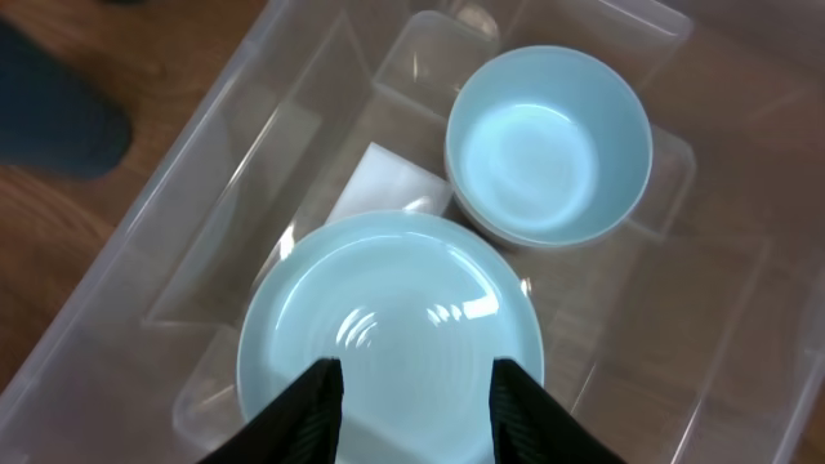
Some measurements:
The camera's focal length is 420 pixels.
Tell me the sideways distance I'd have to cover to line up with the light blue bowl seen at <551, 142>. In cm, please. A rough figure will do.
For the light blue bowl seen at <551, 142>: 9 centimeters right.

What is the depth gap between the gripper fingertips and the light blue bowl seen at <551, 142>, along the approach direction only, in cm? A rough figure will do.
21 centimeters ahead.

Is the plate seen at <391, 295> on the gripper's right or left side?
Left, no doubt.

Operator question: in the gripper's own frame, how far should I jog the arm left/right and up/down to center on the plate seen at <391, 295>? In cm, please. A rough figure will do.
Aligning the claw with the plate seen at <391, 295> in the gripper's own frame takes 1 centimeter left and 8 centimeters down.

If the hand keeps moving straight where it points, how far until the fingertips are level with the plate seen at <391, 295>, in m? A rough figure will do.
Something like 0.16 meters.

